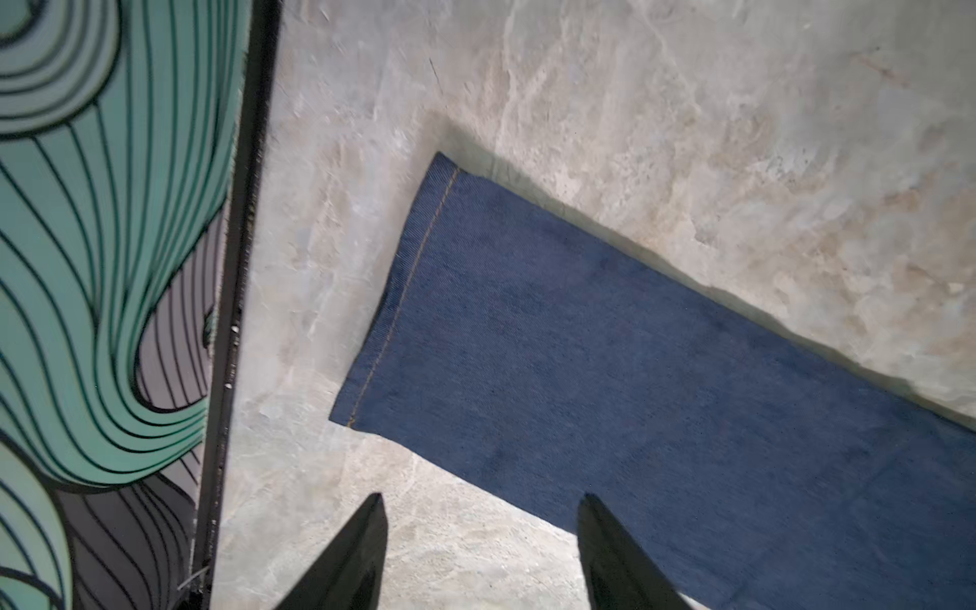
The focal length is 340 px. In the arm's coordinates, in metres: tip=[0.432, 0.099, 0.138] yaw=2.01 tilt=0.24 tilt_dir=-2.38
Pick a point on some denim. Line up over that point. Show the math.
Denim: at (547, 367)
Going straight down, the gripper lands at: (497, 345)
Error right in the picture ≈ 0.032 m
Error up in the picture ≈ -0.013 m
Picture right, in the arm's axes = (cos(yaw), sin(yaw)) = (cos(2.01), sin(2.01)) = (-0.425, 0.905)
Picture up, in the arm's axes = (-sin(yaw), cos(yaw)) = (-0.905, -0.425)
Move = error right × picture right + error up × picture up = 0.032 × (-0.425, 0.905) + (-0.013) × (-0.905, -0.425) = (-0.002, 0.034) m
New position = tip + move = (0.432, 0.099) + (-0.002, 0.034) = (0.430, 0.133) m
Length of the move = √((-0.002)² + 0.034²) = 0.034 m
Lined up before moving (within 0.02 m)? 0.034 ≥ 0.02, so no
